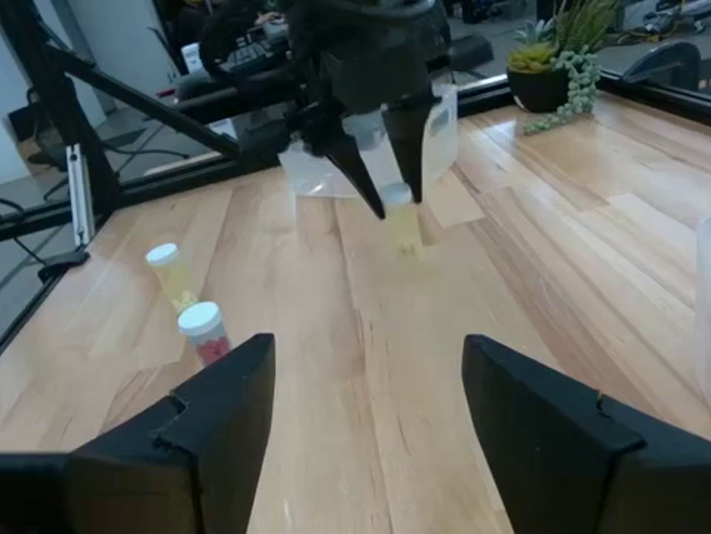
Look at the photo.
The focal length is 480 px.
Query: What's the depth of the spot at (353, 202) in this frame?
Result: Roughly 53 centimetres.
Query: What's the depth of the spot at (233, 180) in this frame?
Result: Roughly 70 centimetres.
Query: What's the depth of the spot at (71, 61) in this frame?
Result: Roughly 61 centimetres.
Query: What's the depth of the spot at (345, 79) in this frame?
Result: Roughly 26 centimetres.
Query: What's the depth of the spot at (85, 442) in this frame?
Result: Roughly 31 centimetres.
